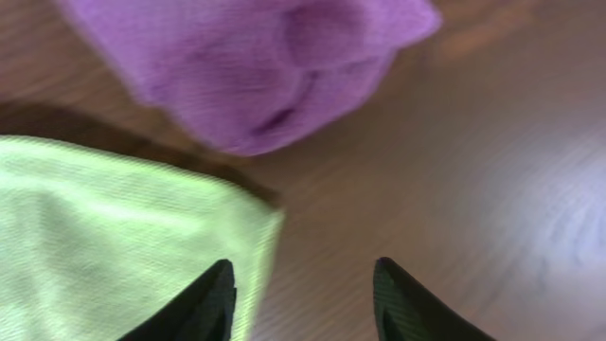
- How much up or down, in gripper terms, separates the jaws' aim from the purple cloth @ (258,67)?
- Up 54 mm.
- Along the direction of approach, how far does the green cloth @ (120,224) lie ahead of the tips?
- About 67 mm.
- How far does the purple cloth @ (258,67) lie from the point of view of this shot?
- About 149 mm.
- how far left or right do the fingers have to go to be in line with the green cloth @ (120,224)
- Left 99 mm.
